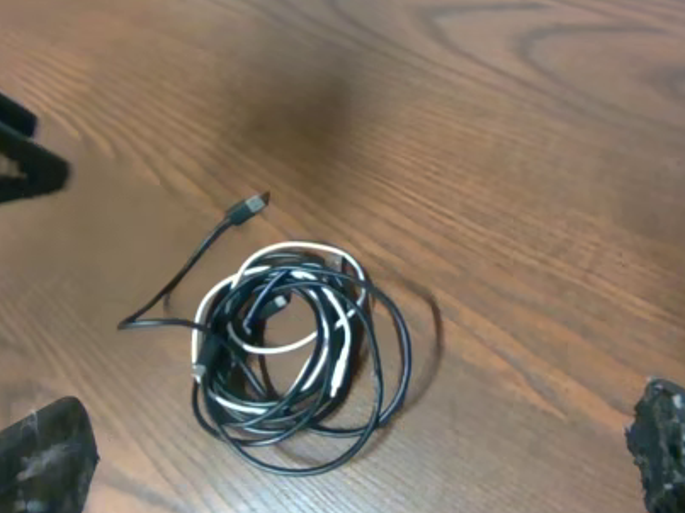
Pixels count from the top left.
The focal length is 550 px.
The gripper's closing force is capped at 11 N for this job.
Q: How far away does the spot at pixel (556,447) sit from the point where this was shot? Tell me briefly.
A: 32.1 centimetres, roughly.
Q: camera-to-plug at (252,206) minus camera-to-spot at pixel (75,445)? Answer in a sentence.
A: The plug at (252,206) sits 35.7 centimetres further back.
Q: Is the spot at pixel (617,350) or the spot at pixel (339,276) the nearer one? Tell me briefly.
A: Closer: the spot at pixel (617,350)
Q: So how far away from us is the point at (300,349) in this picture? Tell me briefly.
A: Maybe 39.5 centimetres.
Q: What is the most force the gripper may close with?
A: 11 N
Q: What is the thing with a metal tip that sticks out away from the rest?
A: A cable connector, which looks like USB
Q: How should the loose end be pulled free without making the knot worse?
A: Gently and slowly, holding it by the connector
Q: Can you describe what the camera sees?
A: A tangled bundle of black and white cables lies on a brown wooden surface with visible grain. One black cable end sticks out from the bundle. Dark, blurry parts, probably the gripper's, show at the left and right edges.
